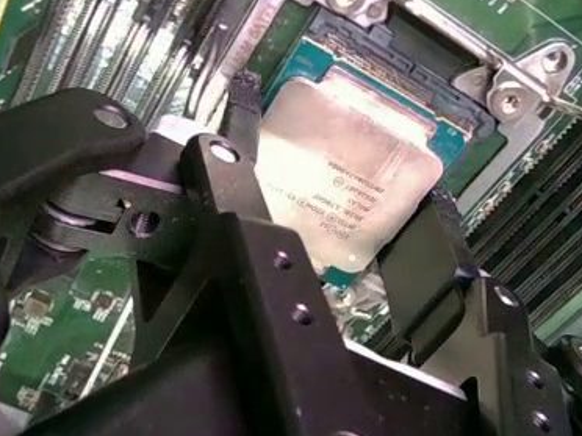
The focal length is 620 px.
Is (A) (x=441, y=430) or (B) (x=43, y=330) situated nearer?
(A) (x=441, y=430)

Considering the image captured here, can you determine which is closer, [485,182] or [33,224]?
[33,224]

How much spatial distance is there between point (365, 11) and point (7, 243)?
0.300 ft

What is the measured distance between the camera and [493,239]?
171 millimetres

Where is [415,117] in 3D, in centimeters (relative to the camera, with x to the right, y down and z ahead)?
(2.9, -2.3, 14.4)

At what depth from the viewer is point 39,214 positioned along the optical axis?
9.6cm

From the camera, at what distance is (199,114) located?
152 mm

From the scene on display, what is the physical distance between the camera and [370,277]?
0.176m

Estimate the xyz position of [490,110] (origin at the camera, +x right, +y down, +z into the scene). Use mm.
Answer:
(47, -25, 146)

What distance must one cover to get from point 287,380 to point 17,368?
166mm

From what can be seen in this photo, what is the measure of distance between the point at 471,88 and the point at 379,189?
33 mm

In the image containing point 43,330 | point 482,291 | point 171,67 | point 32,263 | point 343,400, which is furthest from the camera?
point 43,330

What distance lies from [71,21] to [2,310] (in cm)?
9.3

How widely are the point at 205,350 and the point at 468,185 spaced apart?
0.350 ft

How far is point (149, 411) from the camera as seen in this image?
0.209 feet

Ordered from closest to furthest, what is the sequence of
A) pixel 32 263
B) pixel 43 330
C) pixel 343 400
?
pixel 343 400 → pixel 32 263 → pixel 43 330

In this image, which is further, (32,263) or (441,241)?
(441,241)

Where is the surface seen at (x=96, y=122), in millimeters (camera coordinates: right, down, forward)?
(-31, -15, 100)

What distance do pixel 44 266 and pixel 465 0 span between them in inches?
4.09

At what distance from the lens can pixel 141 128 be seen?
4.20 inches

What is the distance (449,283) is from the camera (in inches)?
4.98

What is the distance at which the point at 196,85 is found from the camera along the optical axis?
0.147 metres

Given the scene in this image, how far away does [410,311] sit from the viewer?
0.134 m
